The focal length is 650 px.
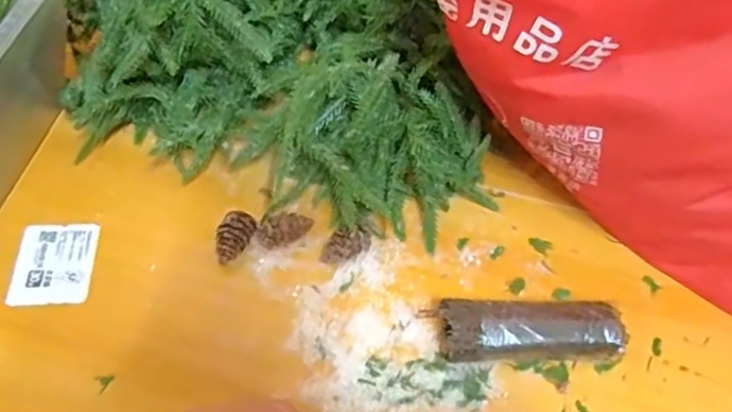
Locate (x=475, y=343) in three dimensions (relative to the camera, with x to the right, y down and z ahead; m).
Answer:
(0.065, 0.081, 0.387)

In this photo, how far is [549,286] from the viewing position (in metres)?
0.438

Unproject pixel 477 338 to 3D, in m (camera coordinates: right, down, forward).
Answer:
(0.066, 0.078, 0.387)

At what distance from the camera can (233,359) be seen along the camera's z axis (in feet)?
1.314

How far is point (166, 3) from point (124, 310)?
20.2 centimetres

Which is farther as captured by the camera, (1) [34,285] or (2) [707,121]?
(1) [34,285]

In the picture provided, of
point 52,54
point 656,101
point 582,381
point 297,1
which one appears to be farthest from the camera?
point 297,1

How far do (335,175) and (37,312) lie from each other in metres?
0.206

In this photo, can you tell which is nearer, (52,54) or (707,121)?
(707,121)

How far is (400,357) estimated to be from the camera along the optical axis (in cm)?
40.4

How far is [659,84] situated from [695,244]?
0.384 feet

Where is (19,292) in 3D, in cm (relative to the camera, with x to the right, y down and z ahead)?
(-22.1, 5.5, 41.6)

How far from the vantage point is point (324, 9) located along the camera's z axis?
1.677 feet

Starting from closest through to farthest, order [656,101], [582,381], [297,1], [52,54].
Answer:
[656,101], [582,381], [52,54], [297,1]

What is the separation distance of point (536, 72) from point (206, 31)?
225 mm

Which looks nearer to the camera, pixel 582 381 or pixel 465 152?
pixel 582 381

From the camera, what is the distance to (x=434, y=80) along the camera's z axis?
0.452 metres

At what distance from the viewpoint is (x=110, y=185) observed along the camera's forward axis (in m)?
0.474

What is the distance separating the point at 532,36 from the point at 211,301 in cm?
25.3

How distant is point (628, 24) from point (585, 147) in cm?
8.2

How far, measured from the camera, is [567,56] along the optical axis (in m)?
0.350

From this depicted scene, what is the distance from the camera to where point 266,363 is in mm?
399

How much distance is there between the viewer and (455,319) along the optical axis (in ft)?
1.281
